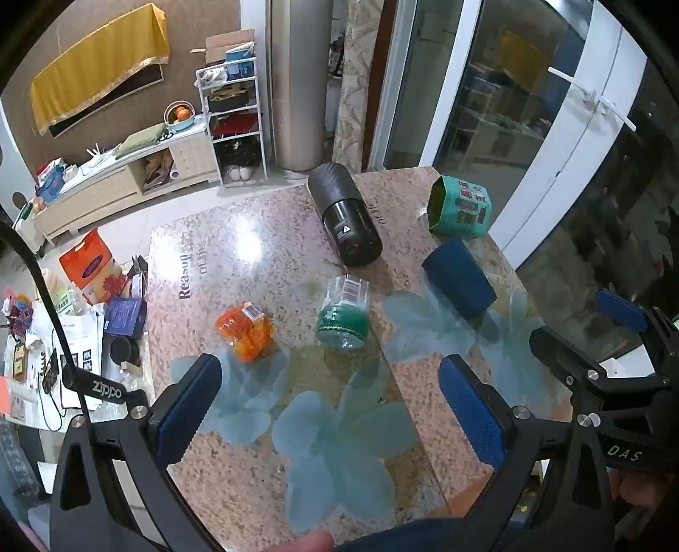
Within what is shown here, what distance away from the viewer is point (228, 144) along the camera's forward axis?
1.467m

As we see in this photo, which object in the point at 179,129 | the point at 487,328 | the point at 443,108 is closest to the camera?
the point at 487,328

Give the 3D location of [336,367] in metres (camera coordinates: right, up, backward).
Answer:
(0.003, -0.111, -0.328)

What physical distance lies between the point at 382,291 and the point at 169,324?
0.331 metres

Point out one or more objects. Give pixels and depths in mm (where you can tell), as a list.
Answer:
- orange bag (87, 266)
- black tumbler (346, 219): 368 mm
- orange glass (248, 331)
- teal cup (461, 206): 384 mm
- dark blue cup (461, 278): 346 mm
- speckled stone table (263, 238): 426 mm

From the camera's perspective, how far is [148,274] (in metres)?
0.375

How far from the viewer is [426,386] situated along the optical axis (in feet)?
1.051

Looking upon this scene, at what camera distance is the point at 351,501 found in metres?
0.237

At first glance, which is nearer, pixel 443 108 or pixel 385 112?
pixel 443 108

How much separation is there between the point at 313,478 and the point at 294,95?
162.2cm

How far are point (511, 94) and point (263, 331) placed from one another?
7.797 feet

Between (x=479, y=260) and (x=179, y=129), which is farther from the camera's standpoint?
(x=179, y=129)

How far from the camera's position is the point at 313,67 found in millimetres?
1081

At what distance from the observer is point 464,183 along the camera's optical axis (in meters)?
0.395

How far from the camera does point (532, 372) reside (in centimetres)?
32.9

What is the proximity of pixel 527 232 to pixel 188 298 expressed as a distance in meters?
0.916

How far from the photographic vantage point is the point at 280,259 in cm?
40.7

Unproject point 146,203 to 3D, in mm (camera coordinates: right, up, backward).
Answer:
(-1380, 580, -1484)
